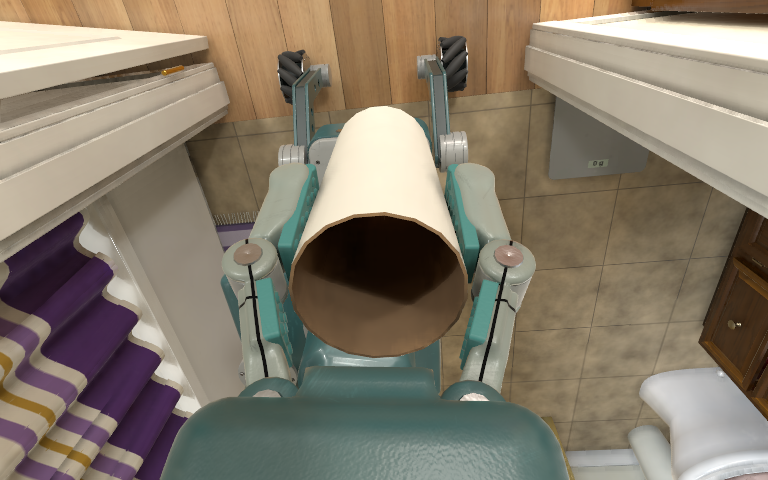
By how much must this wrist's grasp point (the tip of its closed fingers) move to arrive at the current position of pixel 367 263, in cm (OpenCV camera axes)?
(-0.5, 1.9, 1.9)

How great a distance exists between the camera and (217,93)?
3.778 feet

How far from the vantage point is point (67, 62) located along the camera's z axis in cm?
64.9

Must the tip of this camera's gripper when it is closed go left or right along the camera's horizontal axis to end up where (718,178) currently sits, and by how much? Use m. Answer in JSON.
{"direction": "right", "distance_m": 0.395}

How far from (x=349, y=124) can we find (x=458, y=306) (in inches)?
3.77

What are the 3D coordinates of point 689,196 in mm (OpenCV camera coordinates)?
(1020, -145, 1347)

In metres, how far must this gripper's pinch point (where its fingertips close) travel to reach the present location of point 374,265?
0.028

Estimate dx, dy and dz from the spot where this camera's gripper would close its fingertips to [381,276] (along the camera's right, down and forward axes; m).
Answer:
(0.000, 0.023, 0.014)

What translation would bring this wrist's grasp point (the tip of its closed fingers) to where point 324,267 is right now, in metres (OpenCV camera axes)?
(-0.017, 0.019, 0.002)

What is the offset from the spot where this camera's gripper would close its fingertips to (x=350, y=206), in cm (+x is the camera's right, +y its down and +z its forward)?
(-0.6, 0.4, -3.2)

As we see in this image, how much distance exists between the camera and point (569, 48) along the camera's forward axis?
2.838 feet

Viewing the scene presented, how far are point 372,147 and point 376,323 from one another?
0.052 metres

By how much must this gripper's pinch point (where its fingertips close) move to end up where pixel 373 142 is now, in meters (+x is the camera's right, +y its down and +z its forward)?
(-0.002, -0.019, 0.006)

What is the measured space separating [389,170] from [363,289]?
0.134 ft

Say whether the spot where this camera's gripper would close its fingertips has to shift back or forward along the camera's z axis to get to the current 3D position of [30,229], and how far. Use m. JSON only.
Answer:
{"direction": "forward", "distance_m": 0.450}

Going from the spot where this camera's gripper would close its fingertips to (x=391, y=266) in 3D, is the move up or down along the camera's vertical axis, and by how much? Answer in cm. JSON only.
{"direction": "down", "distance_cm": 2.0}

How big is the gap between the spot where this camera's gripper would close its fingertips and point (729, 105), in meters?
0.528

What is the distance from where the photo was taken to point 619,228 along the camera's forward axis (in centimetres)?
141.5

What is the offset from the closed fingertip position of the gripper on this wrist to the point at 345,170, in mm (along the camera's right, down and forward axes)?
(-10, -8, -9)

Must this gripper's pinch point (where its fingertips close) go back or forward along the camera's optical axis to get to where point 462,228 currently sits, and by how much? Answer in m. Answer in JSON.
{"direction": "back", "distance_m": 0.018}
